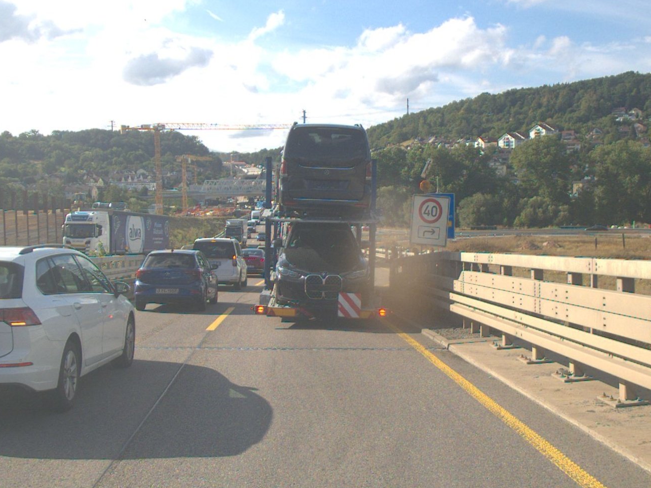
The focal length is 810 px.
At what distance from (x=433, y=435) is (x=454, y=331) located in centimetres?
731

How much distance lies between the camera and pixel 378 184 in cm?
1846

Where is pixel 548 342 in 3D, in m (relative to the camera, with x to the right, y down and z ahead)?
(2.58, 1.09, 9.42)

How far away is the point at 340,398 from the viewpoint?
26.7 ft

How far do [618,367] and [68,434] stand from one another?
4864 millimetres

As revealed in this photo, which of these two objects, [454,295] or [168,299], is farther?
[168,299]

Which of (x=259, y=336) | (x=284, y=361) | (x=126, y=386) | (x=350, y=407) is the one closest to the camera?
(x=350, y=407)

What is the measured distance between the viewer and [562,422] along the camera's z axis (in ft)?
23.6

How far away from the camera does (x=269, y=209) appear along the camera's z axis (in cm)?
1675

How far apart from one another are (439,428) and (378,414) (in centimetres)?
78

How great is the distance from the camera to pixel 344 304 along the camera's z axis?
14862 millimetres

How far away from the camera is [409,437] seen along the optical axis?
6492mm

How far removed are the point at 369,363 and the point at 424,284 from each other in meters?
7.06

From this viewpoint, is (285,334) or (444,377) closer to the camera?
(444,377)

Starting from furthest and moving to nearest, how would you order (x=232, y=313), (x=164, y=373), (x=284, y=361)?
(x=232, y=313)
(x=284, y=361)
(x=164, y=373)

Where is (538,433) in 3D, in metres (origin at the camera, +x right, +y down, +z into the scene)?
(1.75, 1.48, 6.69)

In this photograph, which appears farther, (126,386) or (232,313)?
(232,313)

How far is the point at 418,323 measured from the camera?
51.2 ft

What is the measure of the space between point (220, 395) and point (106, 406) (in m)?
1.17

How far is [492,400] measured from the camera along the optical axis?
26.9 feet

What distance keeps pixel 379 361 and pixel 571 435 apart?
4379 mm

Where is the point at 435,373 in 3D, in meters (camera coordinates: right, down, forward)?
(1.33, 1.49, 9.82)

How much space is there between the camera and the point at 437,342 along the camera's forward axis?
13.0 metres
